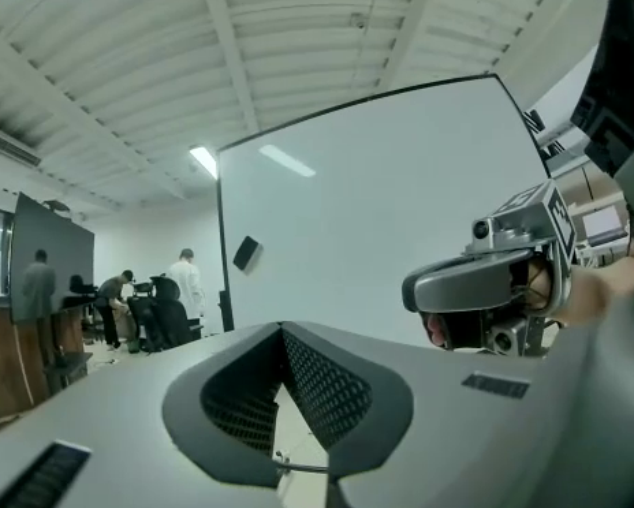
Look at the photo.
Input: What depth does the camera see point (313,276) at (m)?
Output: 0.64
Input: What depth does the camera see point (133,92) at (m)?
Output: 1.07
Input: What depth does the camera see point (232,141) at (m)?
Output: 2.37
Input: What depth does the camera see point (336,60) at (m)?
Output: 1.45
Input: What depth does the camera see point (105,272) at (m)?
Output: 3.07
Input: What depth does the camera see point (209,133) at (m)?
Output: 2.07
